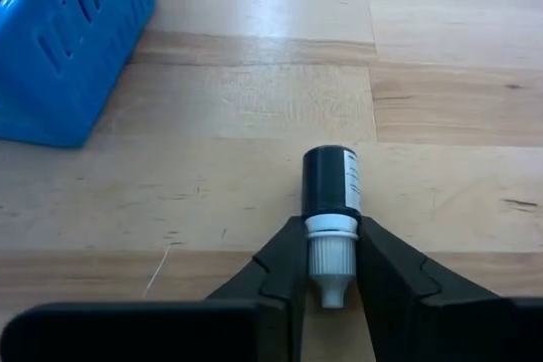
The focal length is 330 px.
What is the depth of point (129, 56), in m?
0.131
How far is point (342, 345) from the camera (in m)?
0.093
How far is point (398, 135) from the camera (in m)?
0.126
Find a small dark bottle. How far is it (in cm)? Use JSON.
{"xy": [330, 181], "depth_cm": 9.8}
